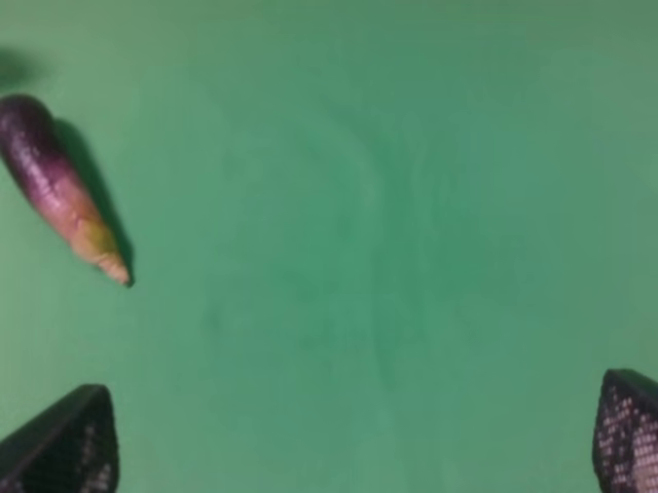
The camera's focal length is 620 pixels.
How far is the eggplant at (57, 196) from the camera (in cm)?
42.6
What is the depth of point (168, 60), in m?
0.515
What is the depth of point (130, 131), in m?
0.476
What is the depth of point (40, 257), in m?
0.422
